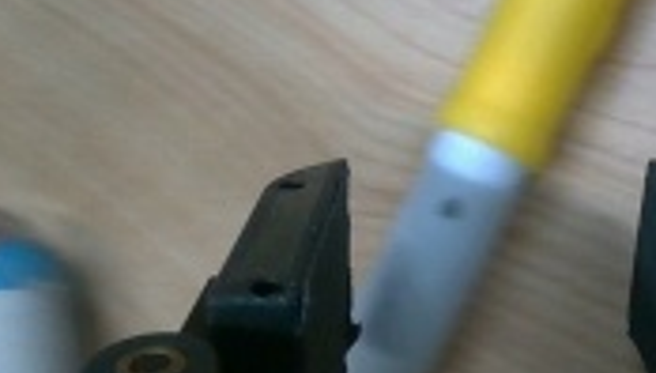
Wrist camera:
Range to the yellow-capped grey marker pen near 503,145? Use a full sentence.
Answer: The distance between the lens and the yellow-capped grey marker pen near 503,145 is 11.1 cm.
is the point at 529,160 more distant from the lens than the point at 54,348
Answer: no
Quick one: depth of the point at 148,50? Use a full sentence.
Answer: Seen from the camera, the point at 148,50 lies at a depth of 16.2 cm.
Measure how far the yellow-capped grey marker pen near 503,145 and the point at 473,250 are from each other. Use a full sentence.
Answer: The segment joining the yellow-capped grey marker pen near 503,145 and the point at 473,250 has a length of 1.5 cm.
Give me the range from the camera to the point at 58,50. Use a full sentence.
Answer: From where the picture was taken, the point at 58,50 is about 17.2 cm away.
